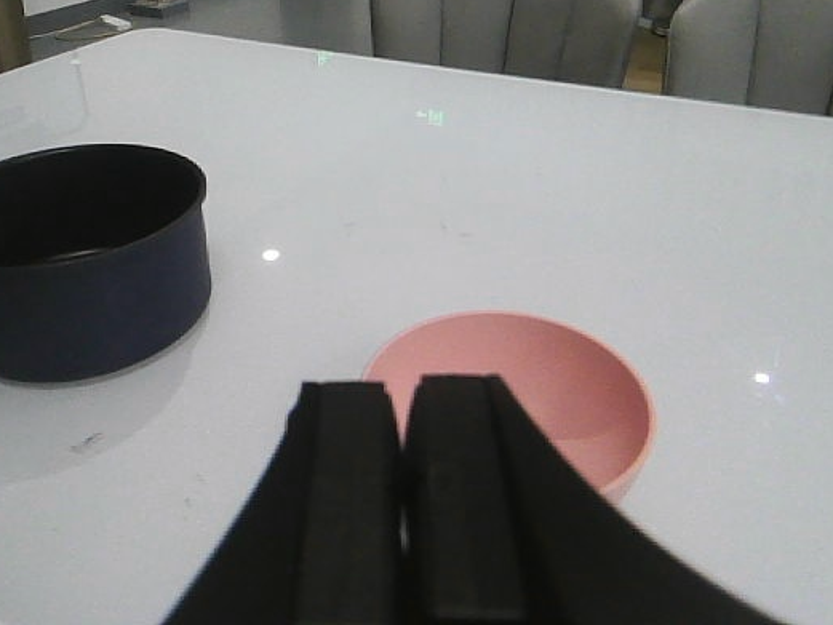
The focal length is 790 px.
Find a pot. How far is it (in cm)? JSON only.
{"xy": [117, 285], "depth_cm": 43.9}
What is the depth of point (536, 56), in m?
1.414
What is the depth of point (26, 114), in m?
0.870
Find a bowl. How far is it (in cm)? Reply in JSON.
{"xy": [589, 402], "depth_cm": 39.8}
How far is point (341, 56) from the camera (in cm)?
104.3
